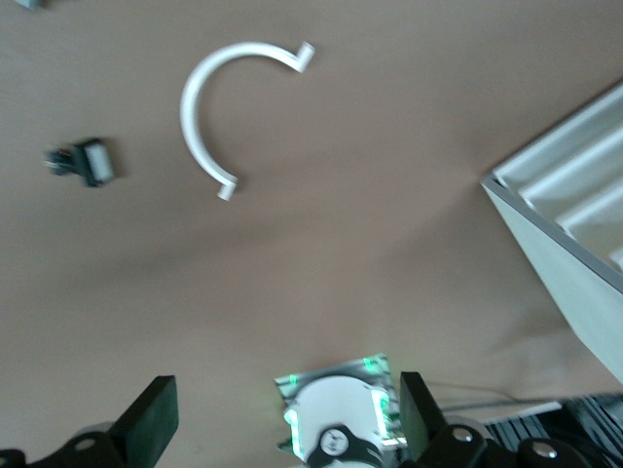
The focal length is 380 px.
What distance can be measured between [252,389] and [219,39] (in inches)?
20.96

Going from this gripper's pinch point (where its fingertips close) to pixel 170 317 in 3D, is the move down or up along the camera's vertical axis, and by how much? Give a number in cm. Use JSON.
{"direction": "down", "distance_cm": 5.6}

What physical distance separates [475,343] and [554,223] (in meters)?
0.330

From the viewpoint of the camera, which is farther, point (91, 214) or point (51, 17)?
point (91, 214)

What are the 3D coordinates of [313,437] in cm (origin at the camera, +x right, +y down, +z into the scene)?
(-0.1, 30.8, 58.2)

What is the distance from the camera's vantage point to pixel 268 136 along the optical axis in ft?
1.456

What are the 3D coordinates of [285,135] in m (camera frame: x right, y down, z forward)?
(-0.034, -0.122, 0.445)

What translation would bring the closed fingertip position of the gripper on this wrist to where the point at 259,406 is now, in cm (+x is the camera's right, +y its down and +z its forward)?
(-8.8, 23.6, 50.5)

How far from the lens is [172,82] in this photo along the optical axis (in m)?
0.409

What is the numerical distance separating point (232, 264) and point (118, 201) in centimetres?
16.5

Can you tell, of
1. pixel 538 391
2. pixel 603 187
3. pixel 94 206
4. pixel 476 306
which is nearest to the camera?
pixel 603 187

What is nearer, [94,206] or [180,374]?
[94,206]

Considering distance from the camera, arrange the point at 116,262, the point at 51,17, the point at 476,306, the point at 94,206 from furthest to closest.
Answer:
1. the point at 476,306
2. the point at 116,262
3. the point at 94,206
4. the point at 51,17

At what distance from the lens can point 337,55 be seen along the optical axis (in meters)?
0.407

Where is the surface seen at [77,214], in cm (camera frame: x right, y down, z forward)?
(-30.0, -3.1, 47.4)

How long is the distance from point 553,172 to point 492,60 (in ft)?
0.464

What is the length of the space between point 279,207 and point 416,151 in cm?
18.4

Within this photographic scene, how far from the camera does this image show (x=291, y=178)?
0.471m

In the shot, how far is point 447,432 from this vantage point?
107 millimetres

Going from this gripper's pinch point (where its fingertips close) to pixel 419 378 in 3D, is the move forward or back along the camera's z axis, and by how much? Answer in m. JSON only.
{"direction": "back", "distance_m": 0.023}

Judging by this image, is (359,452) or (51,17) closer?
(51,17)

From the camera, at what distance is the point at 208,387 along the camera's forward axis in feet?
2.093

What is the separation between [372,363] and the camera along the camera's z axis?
63.6cm

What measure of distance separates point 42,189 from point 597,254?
0.593 meters

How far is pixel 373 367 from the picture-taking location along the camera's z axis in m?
0.640

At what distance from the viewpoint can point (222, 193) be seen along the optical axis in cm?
45.3

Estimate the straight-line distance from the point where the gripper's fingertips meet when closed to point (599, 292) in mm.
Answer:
310
